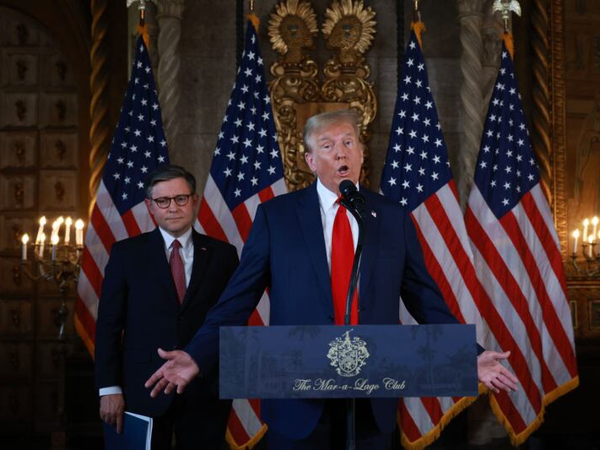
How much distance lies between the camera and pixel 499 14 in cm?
683

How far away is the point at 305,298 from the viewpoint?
9.91 feet

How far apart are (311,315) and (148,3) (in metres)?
4.48

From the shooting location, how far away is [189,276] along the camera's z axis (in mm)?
3977

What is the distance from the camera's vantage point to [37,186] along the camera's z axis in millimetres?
8181

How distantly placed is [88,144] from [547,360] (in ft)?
15.8

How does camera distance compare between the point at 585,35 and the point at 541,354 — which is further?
the point at 585,35

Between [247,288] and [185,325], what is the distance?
80 centimetres

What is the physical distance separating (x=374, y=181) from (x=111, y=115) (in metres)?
2.46

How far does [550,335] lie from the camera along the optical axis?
6.08 meters

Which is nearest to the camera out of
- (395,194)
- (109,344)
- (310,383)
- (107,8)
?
(310,383)

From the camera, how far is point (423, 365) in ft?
7.91

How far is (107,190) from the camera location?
6.02m

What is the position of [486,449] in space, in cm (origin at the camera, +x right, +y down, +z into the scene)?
(149, 179, 656)

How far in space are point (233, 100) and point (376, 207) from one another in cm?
317

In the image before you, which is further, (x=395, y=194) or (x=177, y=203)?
(x=395, y=194)

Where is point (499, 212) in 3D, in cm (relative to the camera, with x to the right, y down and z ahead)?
(150, -10, 618)

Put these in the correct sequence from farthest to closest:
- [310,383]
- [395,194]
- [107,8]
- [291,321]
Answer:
[107,8], [395,194], [291,321], [310,383]

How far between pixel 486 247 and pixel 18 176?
15.5ft

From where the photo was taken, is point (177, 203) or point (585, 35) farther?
point (585, 35)

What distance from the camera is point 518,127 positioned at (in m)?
6.35

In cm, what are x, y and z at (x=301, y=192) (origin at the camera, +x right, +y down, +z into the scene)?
(1, -13, 327)

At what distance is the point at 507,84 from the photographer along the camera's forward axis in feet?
20.9
